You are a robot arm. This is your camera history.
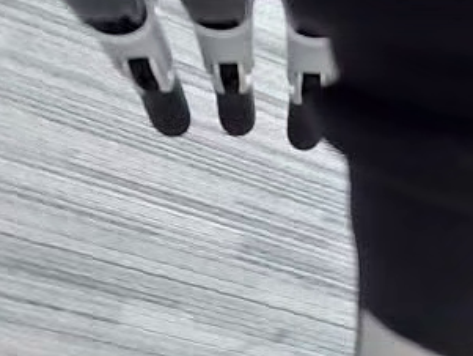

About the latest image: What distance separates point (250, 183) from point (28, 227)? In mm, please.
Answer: 252 mm
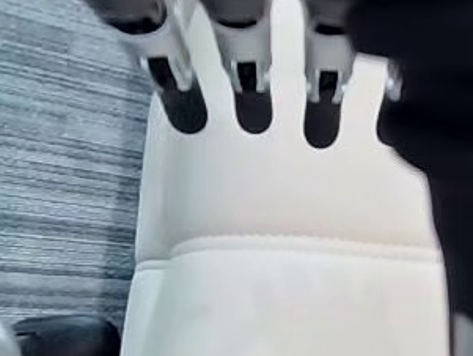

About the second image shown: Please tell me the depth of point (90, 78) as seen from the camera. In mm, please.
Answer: 647 mm
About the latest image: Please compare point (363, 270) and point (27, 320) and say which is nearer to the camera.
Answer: point (363, 270)
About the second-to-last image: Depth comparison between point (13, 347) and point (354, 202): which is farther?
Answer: point (13, 347)
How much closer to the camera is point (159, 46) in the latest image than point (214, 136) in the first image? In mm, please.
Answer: 486 mm
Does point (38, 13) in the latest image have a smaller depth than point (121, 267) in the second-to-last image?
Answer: nope
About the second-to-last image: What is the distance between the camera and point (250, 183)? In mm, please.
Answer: 603 mm
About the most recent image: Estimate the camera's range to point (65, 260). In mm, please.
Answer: 585 mm
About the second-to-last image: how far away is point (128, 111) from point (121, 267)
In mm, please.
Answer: 188 mm
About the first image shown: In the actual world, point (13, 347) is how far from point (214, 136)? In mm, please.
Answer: 323 mm
